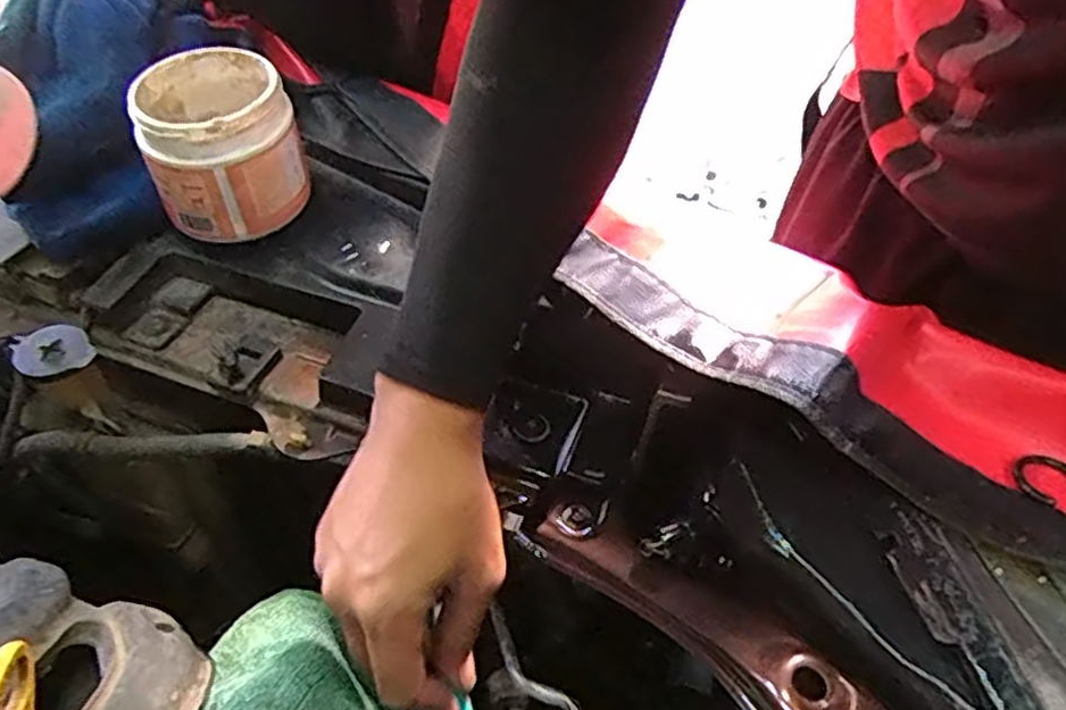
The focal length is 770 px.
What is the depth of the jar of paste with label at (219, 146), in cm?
52.0
